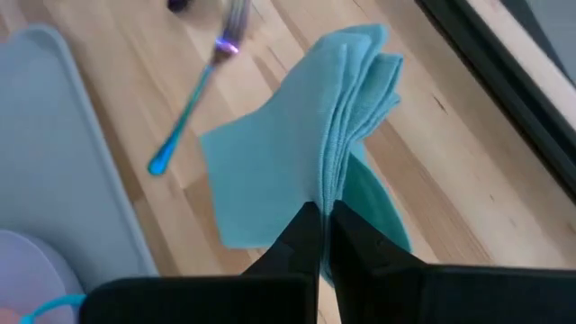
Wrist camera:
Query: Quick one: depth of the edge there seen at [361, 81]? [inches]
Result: 4.2 inches
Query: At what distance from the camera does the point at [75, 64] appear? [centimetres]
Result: 34.0 centimetres
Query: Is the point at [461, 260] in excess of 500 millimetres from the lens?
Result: no
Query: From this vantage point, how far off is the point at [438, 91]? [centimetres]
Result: 23.2 centimetres
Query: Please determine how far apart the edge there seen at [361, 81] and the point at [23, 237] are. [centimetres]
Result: 40.5 centimetres
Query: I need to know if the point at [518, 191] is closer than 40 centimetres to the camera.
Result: yes
